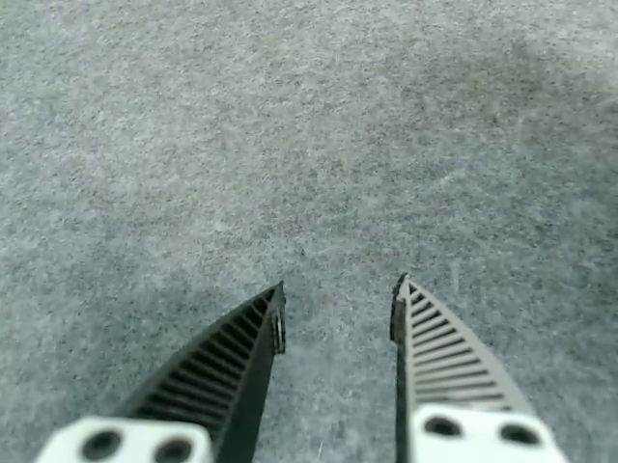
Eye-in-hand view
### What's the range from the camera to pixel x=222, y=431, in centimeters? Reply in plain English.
Pixel x=222, y=431 is at a depth of 8.0 centimeters.

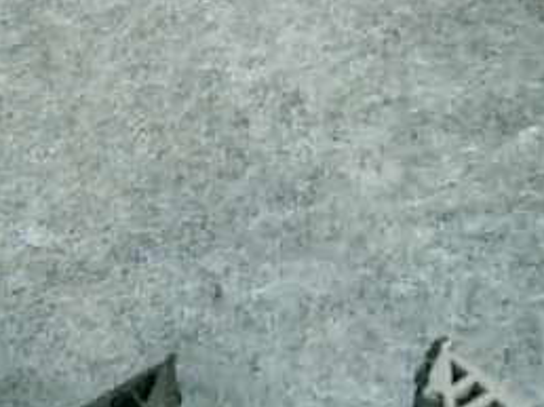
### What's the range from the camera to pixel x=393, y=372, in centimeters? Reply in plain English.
Pixel x=393, y=372 is at a depth of 18.4 centimeters.

